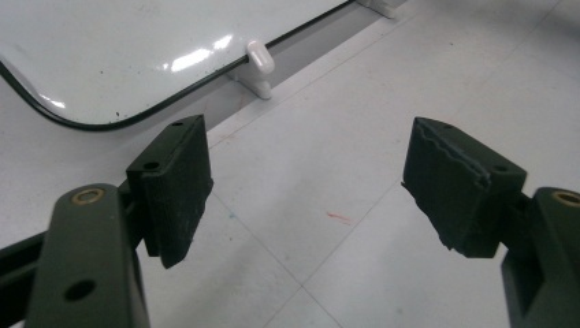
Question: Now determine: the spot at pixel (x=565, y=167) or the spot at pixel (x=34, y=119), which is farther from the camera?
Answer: Of the spot at pixel (x=565, y=167) and the spot at pixel (x=34, y=119), the more remote from the camera is the spot at pixel (x=565, y=167).

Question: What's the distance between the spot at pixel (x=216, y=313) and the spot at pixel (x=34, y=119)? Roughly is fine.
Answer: The direct distance between the spot at pixel (x=216, y=313) and the spot at pixel (x=34, y=119) works out to 16 cm.

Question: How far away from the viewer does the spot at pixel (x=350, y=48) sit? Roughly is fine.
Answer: The depth of the spot at pixel (x=350, y=48) is 25 cm.

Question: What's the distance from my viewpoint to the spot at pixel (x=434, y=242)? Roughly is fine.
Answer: The camera is separated from the spot at pixel (x=434, y=242) by 16 cm.

